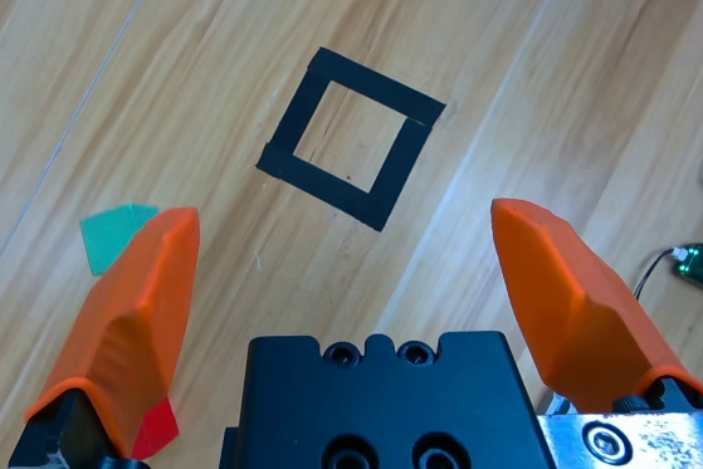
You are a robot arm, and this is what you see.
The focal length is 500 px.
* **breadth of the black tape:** 0.10 meters
